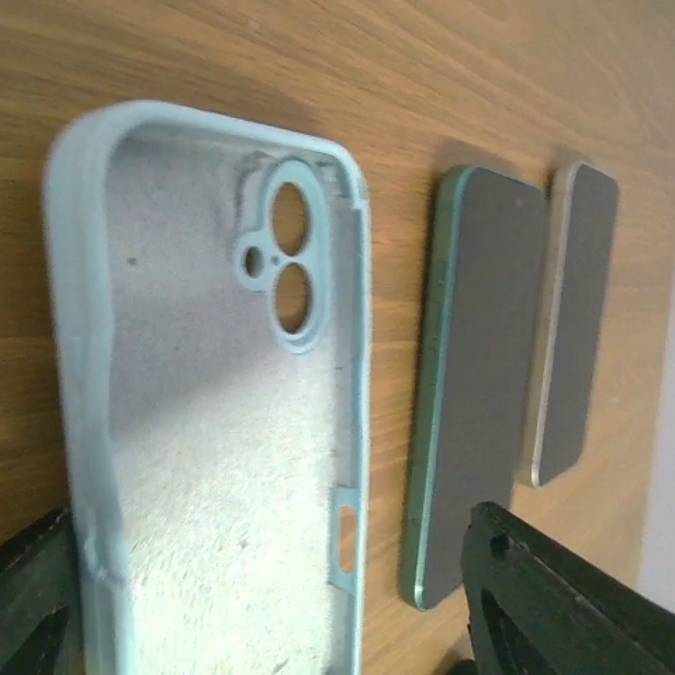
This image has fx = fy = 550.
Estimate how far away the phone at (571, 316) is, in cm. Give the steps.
Physical span ≈ 14.4 cm
Endpoints: (553, 478), (588, 165)
Span in pixels = √((588 − 553)² + (478 − 165)²) = 315 px
Depth = focal length × physical span / span in pixels = 550 × 14.4 / 315 = 25.1 cm
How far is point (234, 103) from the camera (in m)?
0.111
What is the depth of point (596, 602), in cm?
6.0
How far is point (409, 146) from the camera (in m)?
0.157
